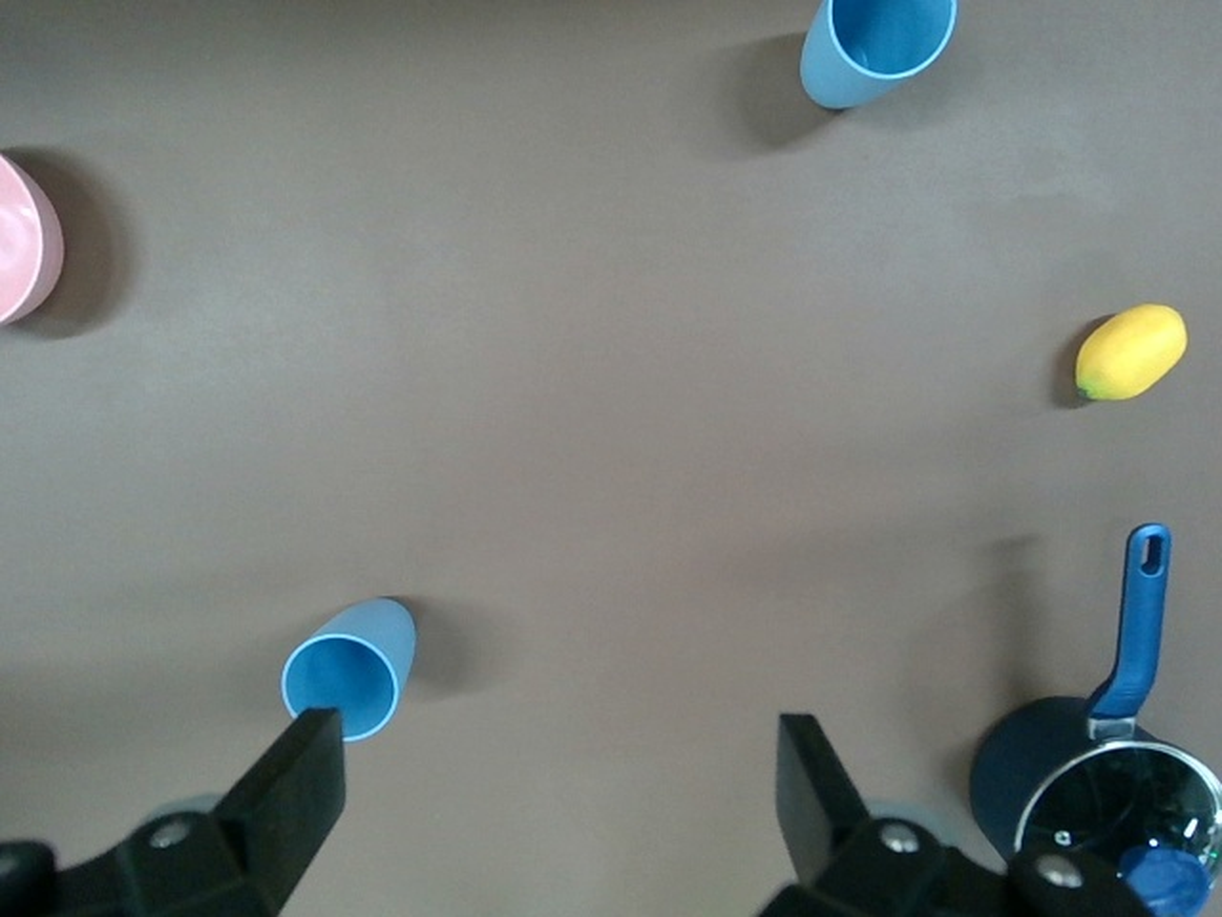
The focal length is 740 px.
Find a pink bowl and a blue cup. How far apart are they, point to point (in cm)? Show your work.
Pink bowl: pixel (31, 237), depth ~ 52.5 cm
Blue cup: pixel (867, 46), depth ~ 53.4 cm
Offset in the image plane ~ 61.9 cm
Depth offset = 53.4 - 52.5 = 0.9 cm
Total distance = sqrt(offset in the image plane**2 + depth offset**2) = sqrt(61.9**2 + 0.9**2) = 61.9 cm
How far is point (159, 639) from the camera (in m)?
0.595
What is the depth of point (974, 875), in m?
0.103
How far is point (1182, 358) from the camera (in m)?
0.589
